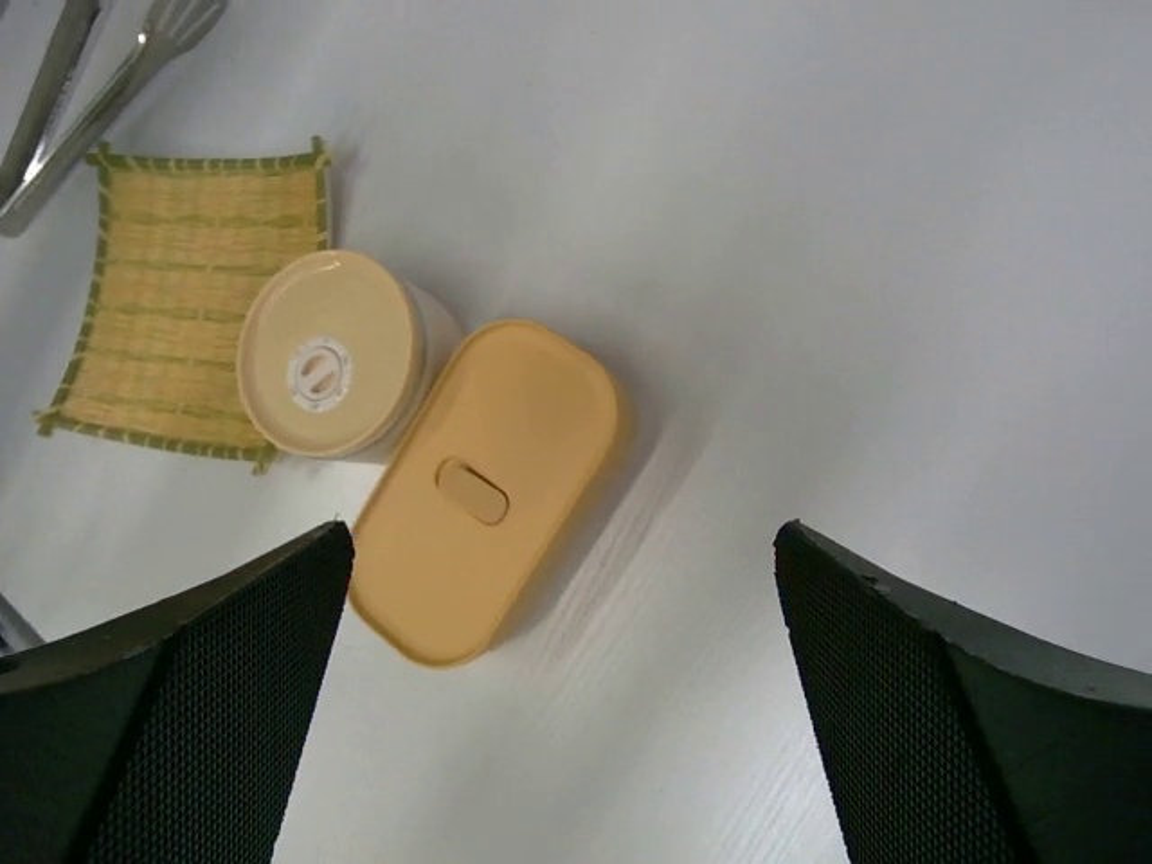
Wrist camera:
the lid @ (517, 427) overall length (centimeters):
18.6
the round container @ (346, 346) camera distance (centimeters):
38.4
